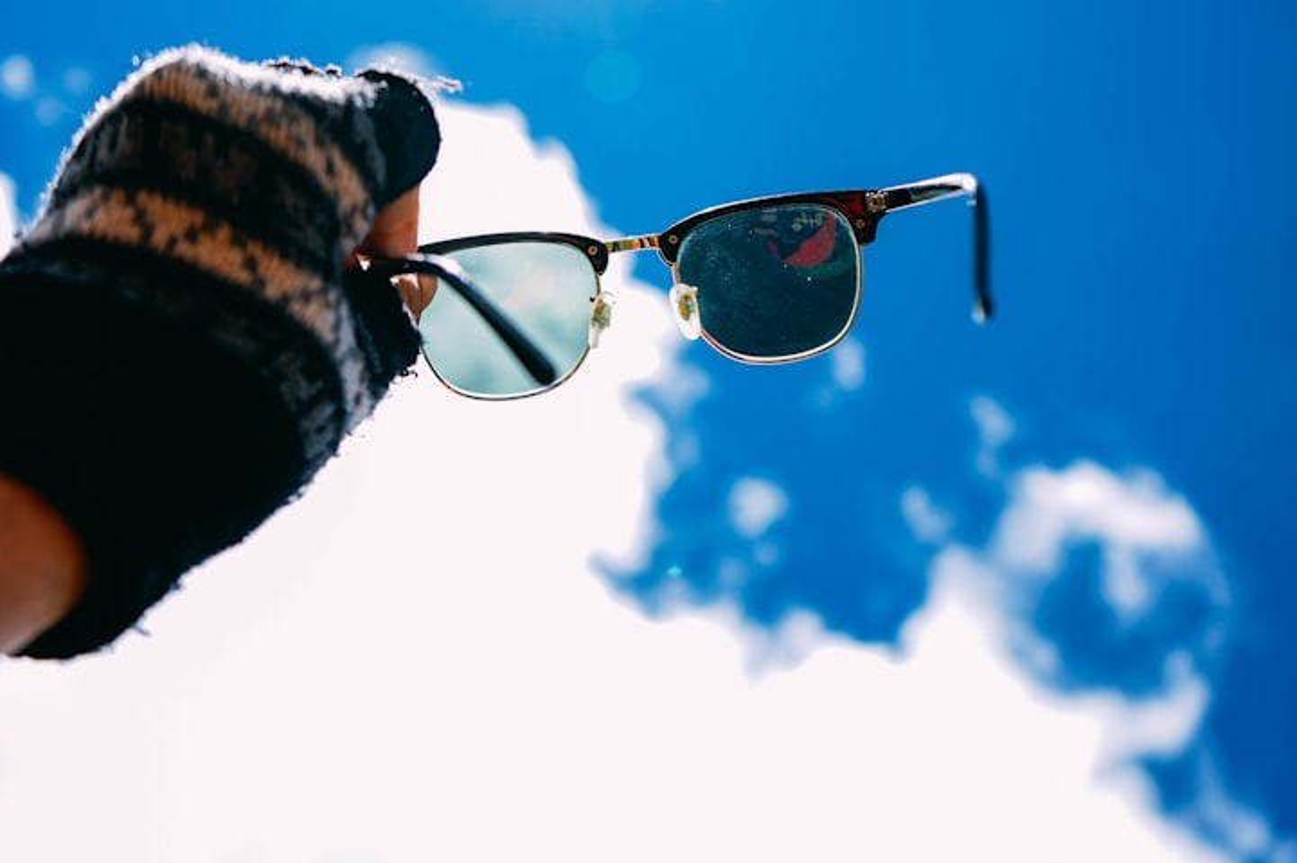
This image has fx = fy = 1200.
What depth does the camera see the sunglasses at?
0.339 m
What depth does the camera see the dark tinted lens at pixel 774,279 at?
0.335 m
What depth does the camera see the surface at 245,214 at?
0.145 m
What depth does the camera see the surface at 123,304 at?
0.134 m
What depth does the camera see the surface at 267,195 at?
0.147 m
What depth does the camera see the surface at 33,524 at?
0.123 m
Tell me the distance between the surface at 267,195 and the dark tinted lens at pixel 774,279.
0.205 m
